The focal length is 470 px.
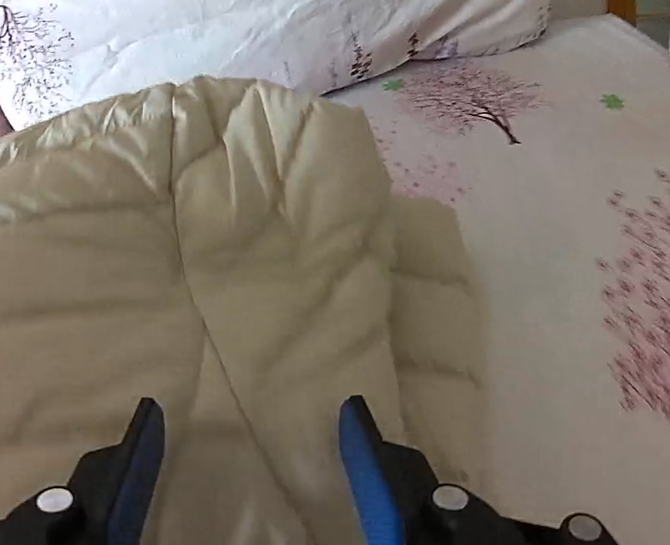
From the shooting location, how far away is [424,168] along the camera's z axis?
0.316 meters

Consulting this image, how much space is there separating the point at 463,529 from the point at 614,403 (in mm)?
155

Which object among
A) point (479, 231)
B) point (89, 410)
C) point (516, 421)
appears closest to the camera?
point (89, 410)

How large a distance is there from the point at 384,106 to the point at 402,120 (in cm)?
2.8

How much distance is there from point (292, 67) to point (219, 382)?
0.289 meters

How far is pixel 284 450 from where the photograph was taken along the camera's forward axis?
0.135 m

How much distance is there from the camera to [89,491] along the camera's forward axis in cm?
7.3

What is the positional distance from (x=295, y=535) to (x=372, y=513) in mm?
48

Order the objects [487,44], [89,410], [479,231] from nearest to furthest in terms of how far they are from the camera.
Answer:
1. [89,410]
2. [479,231]
3. [487,44]

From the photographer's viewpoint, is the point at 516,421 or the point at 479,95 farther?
the point at 479,95

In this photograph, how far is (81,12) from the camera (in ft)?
0.989

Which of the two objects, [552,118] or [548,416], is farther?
[552,118]

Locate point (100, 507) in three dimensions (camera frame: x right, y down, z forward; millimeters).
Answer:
(-41, 42, 70)

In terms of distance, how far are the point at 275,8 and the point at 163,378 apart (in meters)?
0.289

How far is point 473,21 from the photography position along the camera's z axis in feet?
1.175

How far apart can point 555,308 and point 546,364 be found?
0.109ft

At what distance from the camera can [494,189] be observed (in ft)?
0.948

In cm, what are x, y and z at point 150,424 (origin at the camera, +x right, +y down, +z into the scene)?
(-4.2, 3.5, 10.0)

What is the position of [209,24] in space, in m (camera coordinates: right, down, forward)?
(-0.089, -0.194, 0.321)

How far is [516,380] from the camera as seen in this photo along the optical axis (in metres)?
0.205

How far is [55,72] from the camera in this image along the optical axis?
0.335m

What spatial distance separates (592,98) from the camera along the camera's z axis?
333 mm
